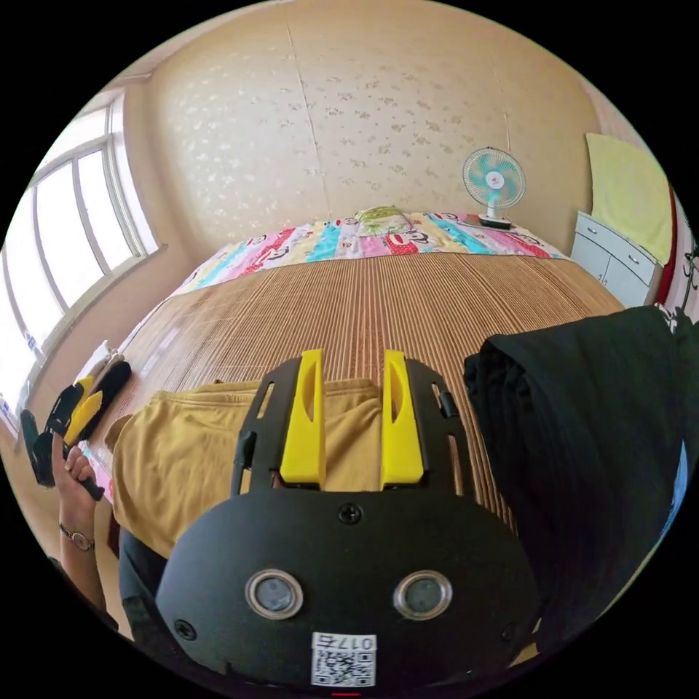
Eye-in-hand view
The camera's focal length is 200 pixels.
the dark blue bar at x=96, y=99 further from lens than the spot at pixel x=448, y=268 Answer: I can't find the dark blue bar in this picture.
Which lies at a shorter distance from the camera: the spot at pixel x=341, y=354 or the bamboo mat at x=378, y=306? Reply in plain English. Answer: The closer one is the spot at pixel x=341, y=354.
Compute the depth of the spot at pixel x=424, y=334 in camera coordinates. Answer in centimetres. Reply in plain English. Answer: Roughly 41.9 centimetres from the viewpoint.
